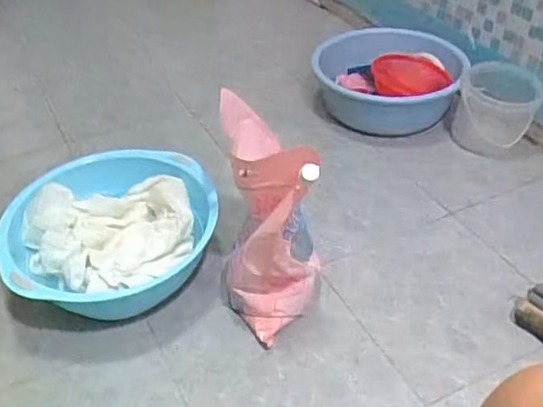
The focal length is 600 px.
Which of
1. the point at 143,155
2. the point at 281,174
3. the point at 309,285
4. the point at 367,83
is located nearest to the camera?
the point at 281,174

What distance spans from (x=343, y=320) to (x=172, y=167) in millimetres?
413

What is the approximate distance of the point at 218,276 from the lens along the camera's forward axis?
1.029 metres

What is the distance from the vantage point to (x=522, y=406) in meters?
0.361

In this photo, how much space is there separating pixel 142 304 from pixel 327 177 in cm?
51.7

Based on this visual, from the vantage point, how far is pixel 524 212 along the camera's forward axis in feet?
3.895

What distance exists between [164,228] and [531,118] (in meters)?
0.792

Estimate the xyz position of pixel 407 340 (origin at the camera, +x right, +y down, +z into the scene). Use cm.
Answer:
(21.3, 21.5, 95.0)

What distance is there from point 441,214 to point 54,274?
718 millimetres

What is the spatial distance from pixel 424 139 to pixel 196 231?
0.599m

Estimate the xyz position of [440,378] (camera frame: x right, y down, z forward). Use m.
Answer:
(0.249, 0.258, 0.894)

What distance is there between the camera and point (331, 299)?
3.297ft

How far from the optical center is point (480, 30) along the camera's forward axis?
1.338 m

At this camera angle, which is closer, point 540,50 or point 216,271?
point 216,271

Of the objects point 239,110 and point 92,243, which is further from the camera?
point 92,243

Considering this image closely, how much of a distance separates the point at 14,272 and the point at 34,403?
0.192 m

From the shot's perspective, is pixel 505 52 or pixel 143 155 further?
pixel 505 52

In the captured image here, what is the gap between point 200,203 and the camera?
3.435 feet

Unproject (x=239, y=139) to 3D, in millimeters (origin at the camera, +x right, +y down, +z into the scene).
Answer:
(-51, -101, 947)

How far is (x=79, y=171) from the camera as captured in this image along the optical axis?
1.136m

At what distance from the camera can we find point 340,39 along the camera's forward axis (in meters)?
1.541

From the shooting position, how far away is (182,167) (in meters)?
1.085

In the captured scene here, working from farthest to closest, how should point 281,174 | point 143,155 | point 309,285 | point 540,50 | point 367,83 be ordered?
1. point 367,83
2. point 540,50
3. point 143,155
4. point 309,285
5. point 281,174
